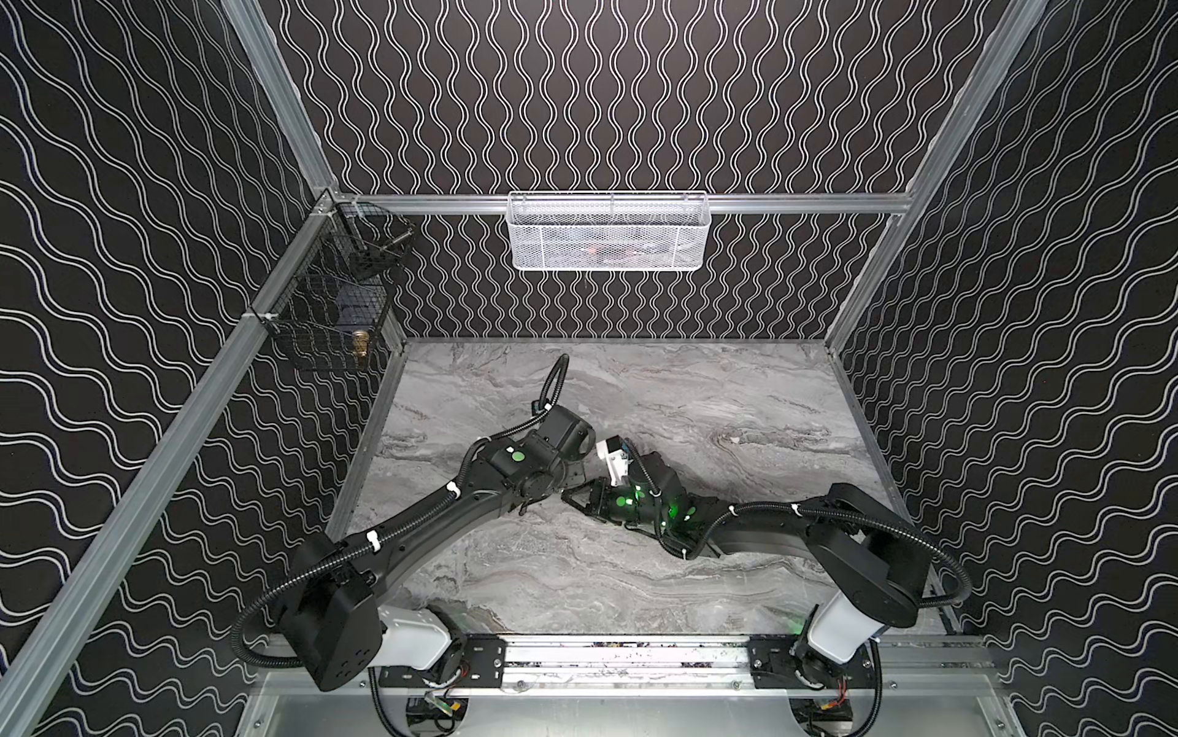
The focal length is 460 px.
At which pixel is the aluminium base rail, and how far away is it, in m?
(630, 661), 0.769 m
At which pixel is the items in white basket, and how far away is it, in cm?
(604, 255), 90.8 cm
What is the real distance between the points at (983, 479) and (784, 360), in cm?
50.6
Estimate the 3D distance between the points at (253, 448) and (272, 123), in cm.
55.5
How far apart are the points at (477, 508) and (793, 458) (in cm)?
75.8
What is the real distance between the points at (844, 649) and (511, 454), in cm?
51.7
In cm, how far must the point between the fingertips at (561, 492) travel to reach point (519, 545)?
16.0
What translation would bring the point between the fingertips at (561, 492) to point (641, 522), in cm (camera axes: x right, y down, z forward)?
13.3, 2.6, -9.3
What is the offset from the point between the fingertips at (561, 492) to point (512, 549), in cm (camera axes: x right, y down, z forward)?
-9.9, 12.4, 6.7
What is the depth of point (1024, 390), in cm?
69.1
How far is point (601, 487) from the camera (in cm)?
73.2
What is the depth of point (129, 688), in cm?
53.9
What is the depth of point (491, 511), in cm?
53.3
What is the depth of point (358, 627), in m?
0.413
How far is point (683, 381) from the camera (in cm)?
114.6
